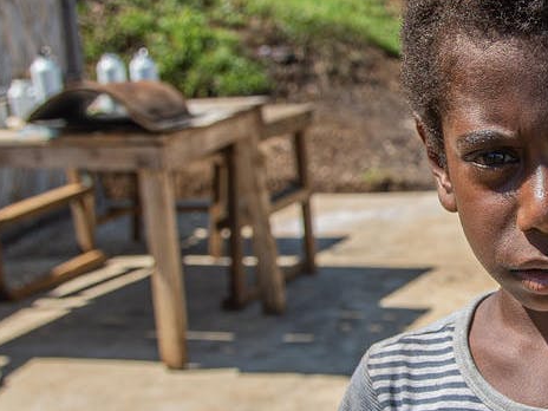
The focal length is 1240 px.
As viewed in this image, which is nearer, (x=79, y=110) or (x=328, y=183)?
(x=79, y=110)

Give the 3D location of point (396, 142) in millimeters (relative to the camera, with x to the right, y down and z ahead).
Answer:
(922, -482, 9426)

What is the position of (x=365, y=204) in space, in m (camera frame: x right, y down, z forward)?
(0.61, -0.01, 8.30)

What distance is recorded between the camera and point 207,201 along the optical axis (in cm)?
679

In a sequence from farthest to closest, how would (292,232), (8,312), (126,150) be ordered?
1. (292,232)
2. (8,312)
3. (126,150)

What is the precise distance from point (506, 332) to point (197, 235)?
6.18 meters

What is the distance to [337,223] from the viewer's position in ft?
25.6

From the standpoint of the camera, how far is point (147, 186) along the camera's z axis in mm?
4859

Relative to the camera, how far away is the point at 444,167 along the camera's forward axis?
158cm

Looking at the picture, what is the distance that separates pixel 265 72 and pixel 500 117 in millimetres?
9407

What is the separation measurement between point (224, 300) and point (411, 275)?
3.18ft

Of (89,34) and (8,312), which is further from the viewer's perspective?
(89,34)

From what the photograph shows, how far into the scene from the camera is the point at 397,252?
6.83 metres

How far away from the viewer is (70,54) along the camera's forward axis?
835 cm

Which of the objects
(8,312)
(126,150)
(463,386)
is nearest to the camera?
(463,386)

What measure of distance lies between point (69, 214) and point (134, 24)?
10.1 ft

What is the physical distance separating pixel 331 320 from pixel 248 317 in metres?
0.42

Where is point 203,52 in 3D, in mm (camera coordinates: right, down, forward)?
(-569, -1293, 10848)

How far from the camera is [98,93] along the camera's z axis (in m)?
4.91

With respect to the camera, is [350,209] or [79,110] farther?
[350,209]

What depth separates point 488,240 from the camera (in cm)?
146

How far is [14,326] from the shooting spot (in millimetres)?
5948

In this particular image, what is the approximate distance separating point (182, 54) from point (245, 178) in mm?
5244
